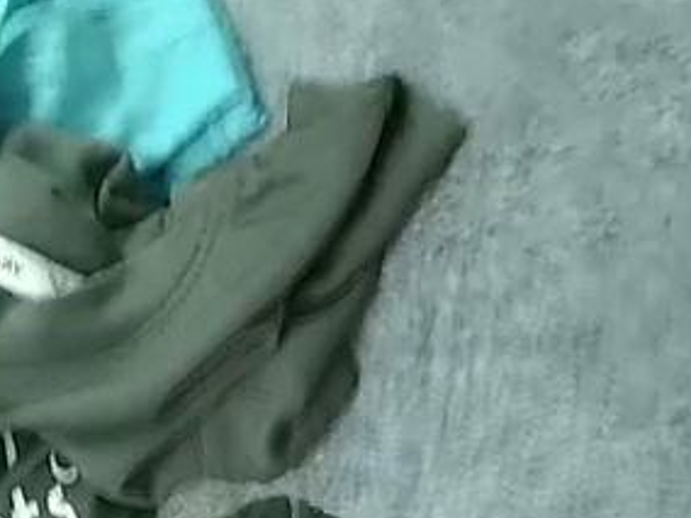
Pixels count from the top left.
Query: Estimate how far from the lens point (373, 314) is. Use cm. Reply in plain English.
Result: The camera is 31.1 cm from point (373, 314).
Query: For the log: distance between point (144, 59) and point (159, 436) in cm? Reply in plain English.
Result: Best guess: 11.7 cm.
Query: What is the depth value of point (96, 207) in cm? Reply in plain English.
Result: Roughly 30.6 cm from the viewpoint.
